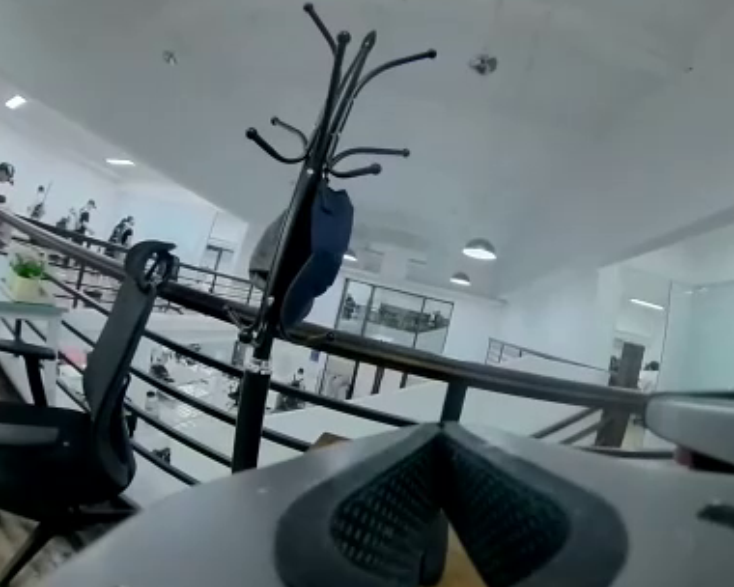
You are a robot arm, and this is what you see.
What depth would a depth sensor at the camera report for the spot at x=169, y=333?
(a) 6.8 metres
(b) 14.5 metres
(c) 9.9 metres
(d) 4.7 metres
(d) 4.7 metres
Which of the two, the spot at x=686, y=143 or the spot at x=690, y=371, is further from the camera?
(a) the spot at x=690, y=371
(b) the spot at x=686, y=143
(a) the spot at x=690, y=371
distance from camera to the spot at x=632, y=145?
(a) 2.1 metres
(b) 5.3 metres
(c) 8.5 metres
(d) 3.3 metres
(a) 2.1 metres
